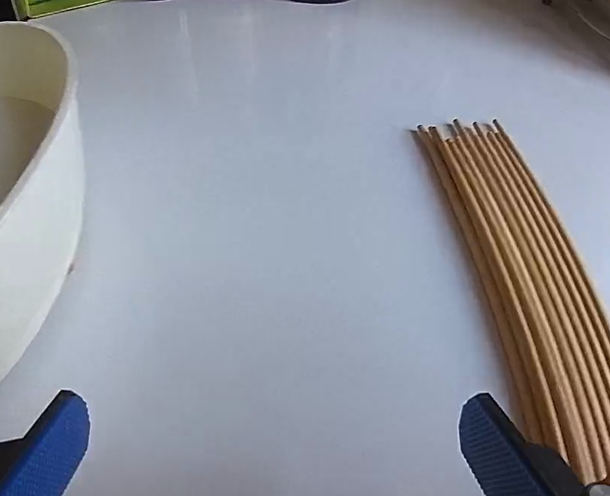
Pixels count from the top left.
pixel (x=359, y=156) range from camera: 10.9 inches
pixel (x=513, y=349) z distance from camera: 7.9 inches
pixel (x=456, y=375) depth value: 7.5 inches
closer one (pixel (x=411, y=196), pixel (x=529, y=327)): Pixel (x=529, y=327)
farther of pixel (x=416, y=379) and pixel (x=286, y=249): Pixel (x=286, y=249)
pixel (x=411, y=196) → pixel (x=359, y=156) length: 1.7 inches
